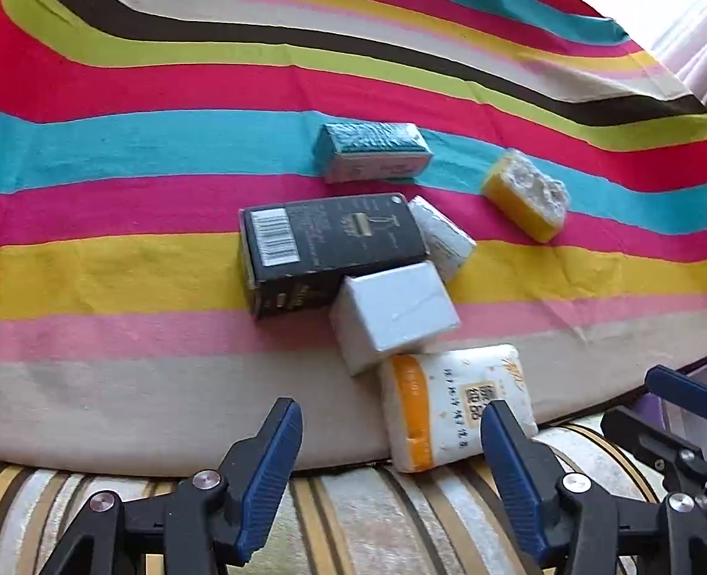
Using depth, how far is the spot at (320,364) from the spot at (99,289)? Straight line: 0.120 m.
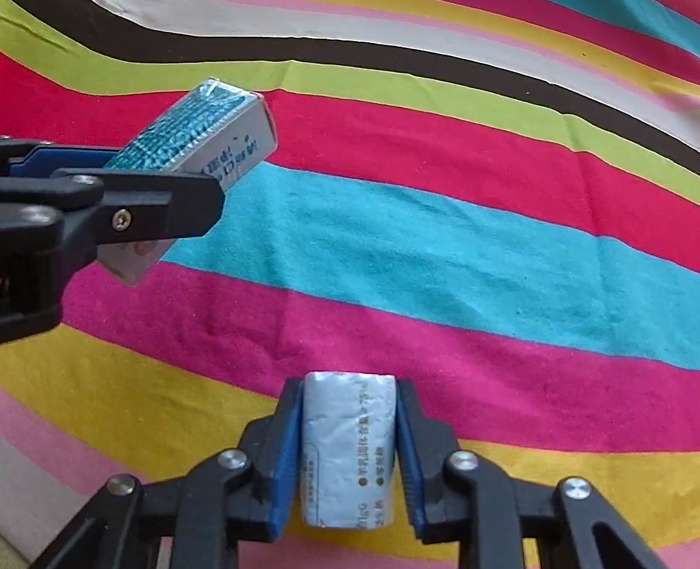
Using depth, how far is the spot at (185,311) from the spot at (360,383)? Straight line: 0.082 m.
